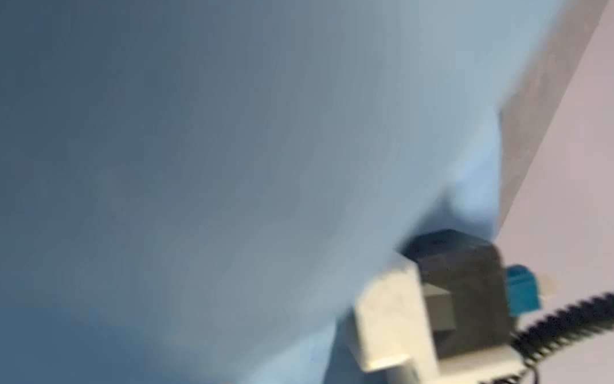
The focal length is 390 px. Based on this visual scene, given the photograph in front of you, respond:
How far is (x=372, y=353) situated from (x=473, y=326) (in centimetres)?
2.9

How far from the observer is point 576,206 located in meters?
0.568

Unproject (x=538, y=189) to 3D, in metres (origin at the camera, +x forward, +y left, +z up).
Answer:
(0.590, -0.306, -0.001)

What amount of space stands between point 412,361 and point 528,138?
0.440 m

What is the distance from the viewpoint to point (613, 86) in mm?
568

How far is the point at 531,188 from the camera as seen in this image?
59.3 cm

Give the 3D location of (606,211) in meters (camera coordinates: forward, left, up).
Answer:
(0.554, -0.365, -0.026)

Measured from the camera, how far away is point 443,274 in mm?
110

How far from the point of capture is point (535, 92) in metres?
0.424

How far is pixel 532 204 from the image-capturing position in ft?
1.933

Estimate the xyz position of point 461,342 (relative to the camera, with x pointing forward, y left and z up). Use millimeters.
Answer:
(116, -43, -40)

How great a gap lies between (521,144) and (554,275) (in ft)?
0.653

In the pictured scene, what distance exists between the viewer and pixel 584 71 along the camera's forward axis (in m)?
0.580

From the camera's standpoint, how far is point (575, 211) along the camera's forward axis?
22.36 inches

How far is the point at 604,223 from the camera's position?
0.552 m
